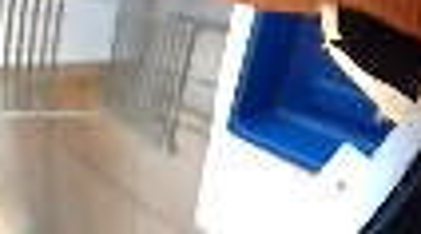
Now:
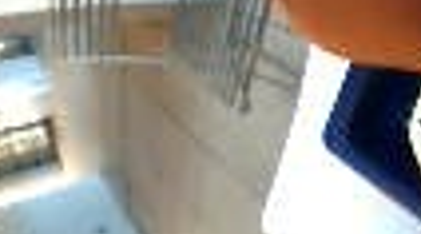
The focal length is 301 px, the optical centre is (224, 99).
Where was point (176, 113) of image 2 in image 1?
[105, 168]
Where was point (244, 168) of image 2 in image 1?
[175, 215]
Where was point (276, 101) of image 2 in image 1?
[196, 146]
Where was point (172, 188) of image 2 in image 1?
out of view
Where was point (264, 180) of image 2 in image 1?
[195, 224]
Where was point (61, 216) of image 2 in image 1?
out of view
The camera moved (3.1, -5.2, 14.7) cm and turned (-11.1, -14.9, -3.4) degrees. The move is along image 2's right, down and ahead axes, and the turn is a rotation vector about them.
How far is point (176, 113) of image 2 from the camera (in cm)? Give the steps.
Match in image 1: (105, 168)
Lens distortion: too large to triangulate
Depth ≈ 213.9 cm
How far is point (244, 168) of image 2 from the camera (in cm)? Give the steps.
Match in image 1: (175, 215)
Lens distortion: too large to triangulate
Depth ≈ 167.0 cm
